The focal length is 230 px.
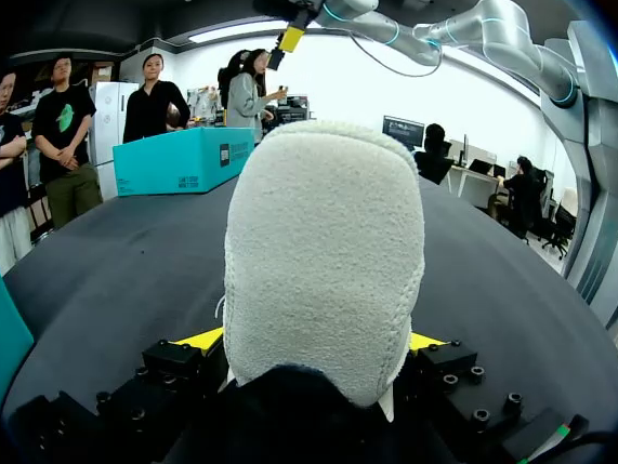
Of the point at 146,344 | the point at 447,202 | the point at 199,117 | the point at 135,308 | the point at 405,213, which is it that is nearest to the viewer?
the point at 405,213

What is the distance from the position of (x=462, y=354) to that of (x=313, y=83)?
3.259 metres

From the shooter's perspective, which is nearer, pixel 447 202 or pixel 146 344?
pixel 146 344

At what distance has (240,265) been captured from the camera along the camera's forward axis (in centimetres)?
5.4

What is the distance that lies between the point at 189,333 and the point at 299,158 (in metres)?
0.140

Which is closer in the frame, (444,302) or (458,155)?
(444,302)

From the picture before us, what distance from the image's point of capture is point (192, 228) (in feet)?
0.920

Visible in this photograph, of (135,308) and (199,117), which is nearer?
(135,308)

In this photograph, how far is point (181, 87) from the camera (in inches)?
104.99

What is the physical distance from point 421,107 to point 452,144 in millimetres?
699

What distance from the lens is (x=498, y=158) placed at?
268.7cm

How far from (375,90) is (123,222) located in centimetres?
322.6

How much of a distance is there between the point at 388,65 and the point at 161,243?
3.478 metres

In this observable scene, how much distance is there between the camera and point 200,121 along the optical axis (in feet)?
9.351

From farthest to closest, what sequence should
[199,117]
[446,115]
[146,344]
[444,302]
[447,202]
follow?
[199,117] → [446,115] → [447,202] → [444,302] → [146,344]

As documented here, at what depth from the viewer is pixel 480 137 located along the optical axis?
262.2cm

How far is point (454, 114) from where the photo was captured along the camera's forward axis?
2.558 m

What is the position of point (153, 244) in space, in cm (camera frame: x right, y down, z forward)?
(-19.2, 1.3, 23.5)

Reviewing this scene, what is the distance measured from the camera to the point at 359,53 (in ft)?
7.869

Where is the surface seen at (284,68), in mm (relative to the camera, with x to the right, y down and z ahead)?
(-341, -2234, 2525)

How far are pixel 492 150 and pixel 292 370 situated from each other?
4202 mm

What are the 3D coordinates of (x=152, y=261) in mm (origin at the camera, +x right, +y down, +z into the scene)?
(-168, 29, 202)

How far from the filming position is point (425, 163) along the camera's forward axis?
1.758 metres
